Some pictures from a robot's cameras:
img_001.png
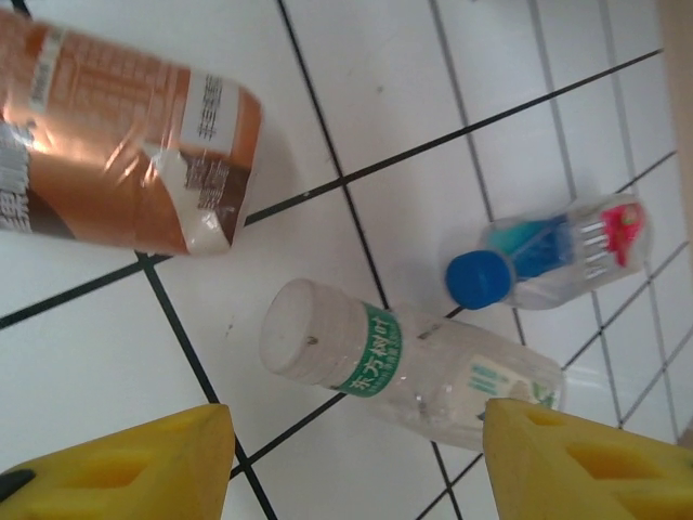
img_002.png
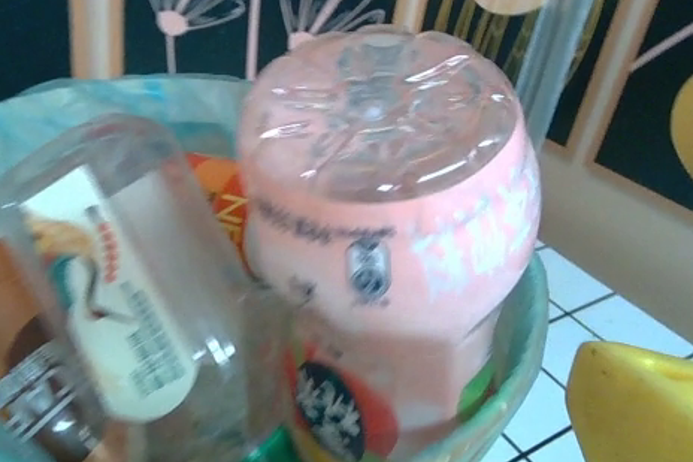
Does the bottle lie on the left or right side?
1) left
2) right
1)

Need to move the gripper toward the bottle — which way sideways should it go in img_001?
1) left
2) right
2)

